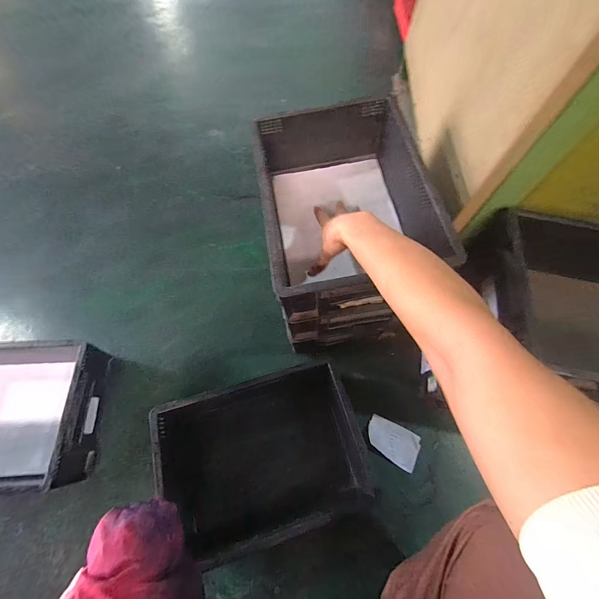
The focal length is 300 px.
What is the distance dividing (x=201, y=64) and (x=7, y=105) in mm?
714

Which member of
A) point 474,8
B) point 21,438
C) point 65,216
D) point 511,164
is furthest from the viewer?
point 65,216

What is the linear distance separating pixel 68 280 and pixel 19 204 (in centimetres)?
31.6

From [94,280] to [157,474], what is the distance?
501 mm

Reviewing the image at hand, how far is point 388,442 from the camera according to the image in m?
0.602

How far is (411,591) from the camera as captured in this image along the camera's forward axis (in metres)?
0.401

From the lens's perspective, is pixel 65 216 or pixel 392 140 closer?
pixel 392 140

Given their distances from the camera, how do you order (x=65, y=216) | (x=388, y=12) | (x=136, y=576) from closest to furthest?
(x=136, y=576)
(x=65, y=216)
(x=388, y=12)

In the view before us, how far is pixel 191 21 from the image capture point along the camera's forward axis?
1260mm

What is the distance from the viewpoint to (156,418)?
1.671ft

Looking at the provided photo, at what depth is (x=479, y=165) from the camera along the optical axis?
421 millimetres

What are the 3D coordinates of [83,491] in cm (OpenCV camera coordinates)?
(-40.0, 35.6, 55.2)

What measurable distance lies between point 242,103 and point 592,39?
995mm

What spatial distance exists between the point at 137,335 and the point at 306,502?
0.495 metres

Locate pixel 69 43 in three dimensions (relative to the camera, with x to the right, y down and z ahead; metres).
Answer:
(-0.933, -1.041, 1.210)

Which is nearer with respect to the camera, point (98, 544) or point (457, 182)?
point (98, 544)

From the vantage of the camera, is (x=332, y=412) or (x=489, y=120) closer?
(x=489, y=120)

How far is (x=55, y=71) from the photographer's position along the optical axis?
3.754ft

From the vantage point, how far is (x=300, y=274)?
50.8 centimetres

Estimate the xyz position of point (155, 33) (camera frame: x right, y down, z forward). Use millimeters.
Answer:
(-597, -1106, 1237)

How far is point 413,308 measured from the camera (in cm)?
26.0

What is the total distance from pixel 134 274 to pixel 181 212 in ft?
0.704

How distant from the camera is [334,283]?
0.384 m
